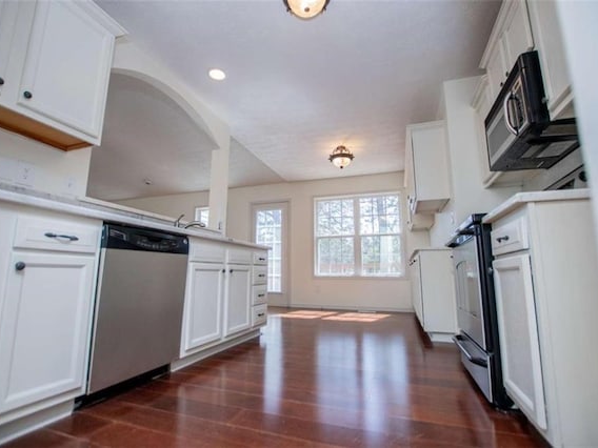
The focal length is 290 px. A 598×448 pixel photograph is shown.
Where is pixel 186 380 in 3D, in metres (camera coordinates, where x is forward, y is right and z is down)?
(1.74, -0.68, 0.94)

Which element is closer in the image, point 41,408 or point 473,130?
point 41,408

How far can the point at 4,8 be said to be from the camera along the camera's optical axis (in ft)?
4.72

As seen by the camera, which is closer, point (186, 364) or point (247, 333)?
point (186, 364)

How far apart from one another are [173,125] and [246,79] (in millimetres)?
1707

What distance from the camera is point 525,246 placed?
118 centimetres

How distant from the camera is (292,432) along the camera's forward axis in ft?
3.89

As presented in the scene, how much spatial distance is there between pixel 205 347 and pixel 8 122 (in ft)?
5.93

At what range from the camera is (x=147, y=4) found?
1.97 metres

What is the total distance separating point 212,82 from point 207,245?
1663 mm

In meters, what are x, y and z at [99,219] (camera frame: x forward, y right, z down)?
(1.41, -0.98, -0.02)

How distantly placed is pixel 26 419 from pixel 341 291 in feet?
15.5

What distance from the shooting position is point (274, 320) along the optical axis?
162 inches

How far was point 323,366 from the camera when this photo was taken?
205 cm

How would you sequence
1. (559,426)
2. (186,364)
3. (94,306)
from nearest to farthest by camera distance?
(559,426), (94,306), (186,364)

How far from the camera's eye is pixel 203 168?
5454 millimetres

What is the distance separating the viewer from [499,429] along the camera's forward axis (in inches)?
49.3

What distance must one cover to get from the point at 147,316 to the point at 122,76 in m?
2.17

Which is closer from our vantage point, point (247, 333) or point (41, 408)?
point (41, 408)

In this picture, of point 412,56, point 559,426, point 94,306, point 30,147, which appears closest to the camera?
point 559,426

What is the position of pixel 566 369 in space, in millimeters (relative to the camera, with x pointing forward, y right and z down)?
(1045, 912, 498)

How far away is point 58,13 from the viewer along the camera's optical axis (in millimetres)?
1626

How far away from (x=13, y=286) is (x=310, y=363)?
1.74m
